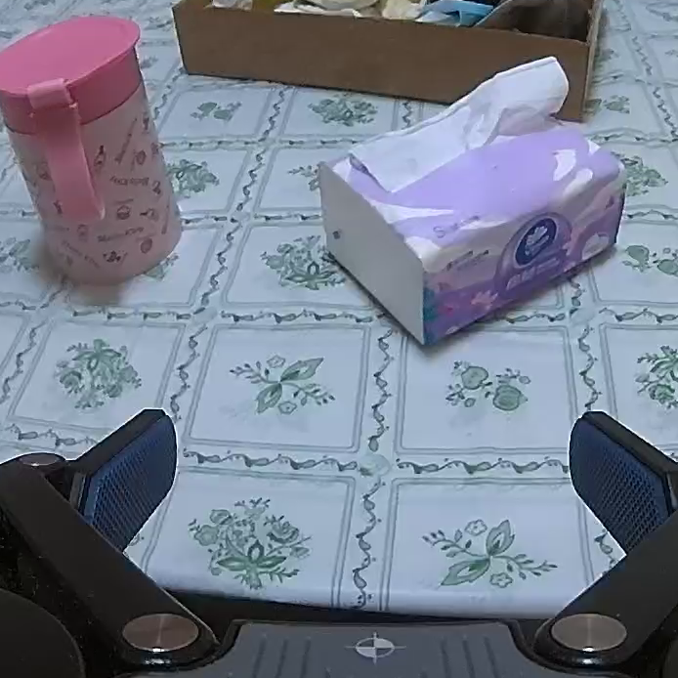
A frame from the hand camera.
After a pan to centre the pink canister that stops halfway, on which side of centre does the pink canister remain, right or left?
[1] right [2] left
2
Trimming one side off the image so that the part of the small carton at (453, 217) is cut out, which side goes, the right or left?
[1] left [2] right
2
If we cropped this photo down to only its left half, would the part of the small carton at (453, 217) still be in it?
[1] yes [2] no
2
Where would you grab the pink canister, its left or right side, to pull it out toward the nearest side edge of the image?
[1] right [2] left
2
